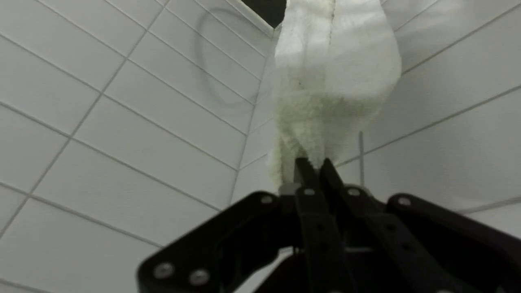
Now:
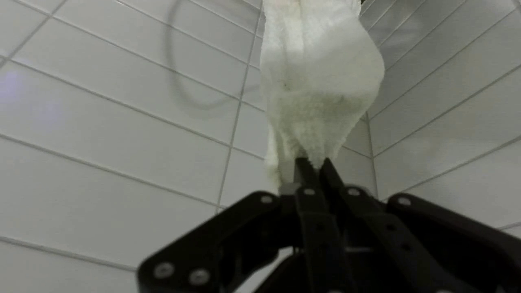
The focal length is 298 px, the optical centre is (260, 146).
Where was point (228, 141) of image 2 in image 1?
[69, 133]
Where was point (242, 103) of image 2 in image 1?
[104, 97]
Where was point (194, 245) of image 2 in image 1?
on the gripper
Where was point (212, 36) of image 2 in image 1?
[93, 22]
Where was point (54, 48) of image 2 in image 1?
out of view
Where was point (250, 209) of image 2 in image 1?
on the gripper
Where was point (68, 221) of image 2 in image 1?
out of view
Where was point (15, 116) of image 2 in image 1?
out of view
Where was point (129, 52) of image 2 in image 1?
out of view
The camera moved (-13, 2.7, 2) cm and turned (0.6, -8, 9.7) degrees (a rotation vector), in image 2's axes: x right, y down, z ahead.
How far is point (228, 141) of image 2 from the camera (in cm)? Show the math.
In image 1: (69, 133)
Lens distortion: small
Corrected for the turn = (69, 133) rotated by (-0.6, 8, -9.7) degrees = (124, 164)
Parallax in x = 124 - 228 = -104 px
Pixels from centre = 124 - 260 = -136 px
Depth = (focal length * move right - pixels from centre * move ahead) / parallax = (298 * (-13) - (-136) * 2) / (-104) = (-3874 - (-272)) / (-104) = -3602 / (-104) = 34.6 cm
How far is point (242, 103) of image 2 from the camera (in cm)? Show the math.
In image 1: (104, 97)
Lens distortion: small
Corrected for the turn = (104, 97) rotated by (-0.6, 8, -9.7) degrees = (148, 125)
Parallax in x = 148 - 242 = -94 px
Pixels from centre = 148 - 260 = -112 px
Depth = (focal length * move right - pixels from centre * move ahead) / parallax = (298 * (-13) - (-112) * 2) / (-94) = (-3874 - (-224)) / (-94) = -3650 / (-94) = 38.8 cm
